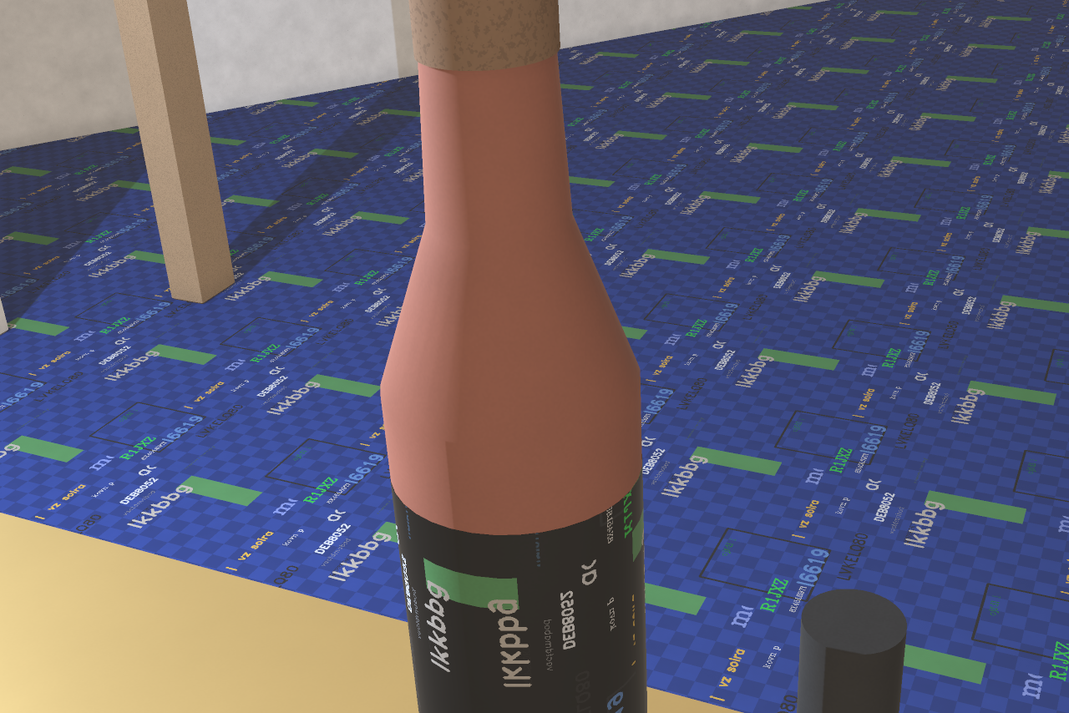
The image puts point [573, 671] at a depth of 31 centimetres.
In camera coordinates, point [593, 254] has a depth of 248 centimetres.
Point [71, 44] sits 320 centimetres from the camera.
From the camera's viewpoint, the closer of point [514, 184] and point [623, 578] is point [514, 184].
